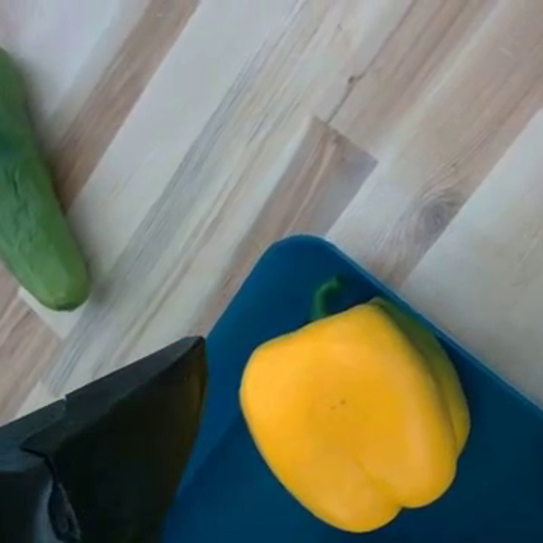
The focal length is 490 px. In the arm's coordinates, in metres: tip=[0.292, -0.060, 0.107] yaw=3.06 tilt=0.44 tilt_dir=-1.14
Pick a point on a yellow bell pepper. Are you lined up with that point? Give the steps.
Yellow bell pepper: at (356, 411)
Where the gripper would land: (412, 338)
Gap right in the picture: about -0.017 m
Gap up in the picture: about -0.022 m
Picture right, in the arm's axes = (cos(yaw), sin(yaw)) = (cos(3.06), sin(3.06)) = (-0.997, 0.082)
Picture up, in the arm's axes = (-sin(yaw), cos(yaw)) = (-0.082, -0.997)
Move = gap right * picture right + gap up * picture up = -0.017 * (-0.997, 0.082) + (-0.022) * (-0.082, -0.997) = (0.019, 0.021) m
Goal = tip + move = (0.292, -0.060) + (0.019, 0.021) = (0.311, -0.039) m
Distance to move = sqrt(0.019^2 + 0.021^2) = 0.028 m
Lined up (within 0.02 m)? 0.028 >= 0.02, so no
